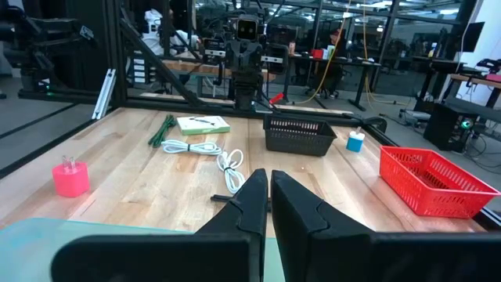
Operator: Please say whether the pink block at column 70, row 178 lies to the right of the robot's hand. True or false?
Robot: False
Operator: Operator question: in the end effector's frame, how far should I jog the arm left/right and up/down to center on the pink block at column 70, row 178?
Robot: Left: 25.2 centimetres; down: 11.4 centimetres.
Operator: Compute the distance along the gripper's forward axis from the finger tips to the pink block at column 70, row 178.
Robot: Roughly 20.5 centimetres.
